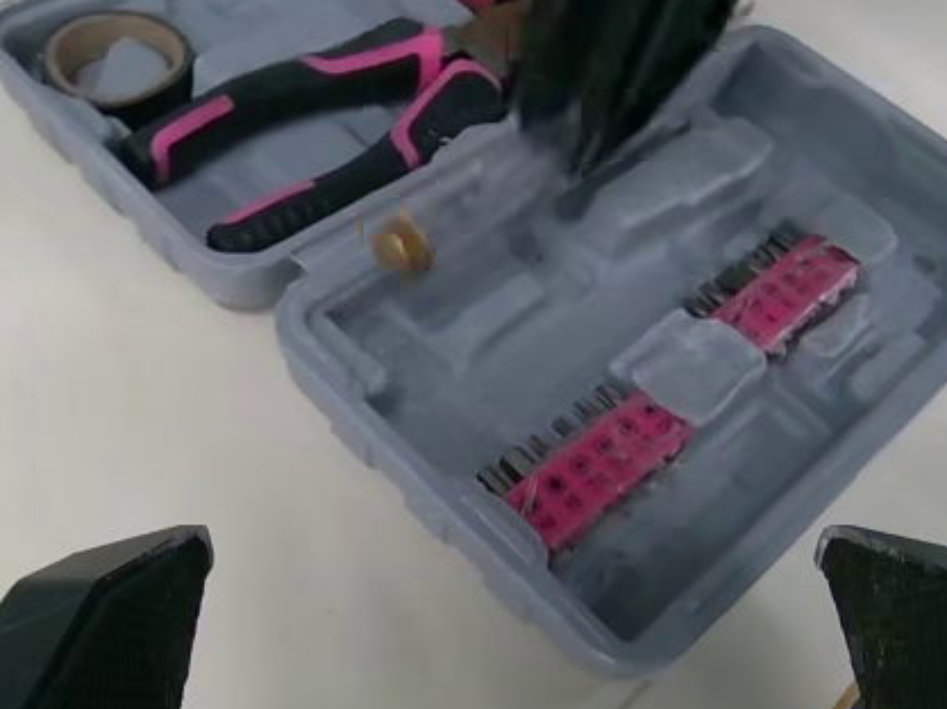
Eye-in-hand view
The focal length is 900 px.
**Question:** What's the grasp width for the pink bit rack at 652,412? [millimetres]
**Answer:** roughly 19 millimeters

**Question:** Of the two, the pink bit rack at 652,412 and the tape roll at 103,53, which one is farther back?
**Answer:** the tape roll

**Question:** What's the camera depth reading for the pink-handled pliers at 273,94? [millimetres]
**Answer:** roughly 244 millimeters

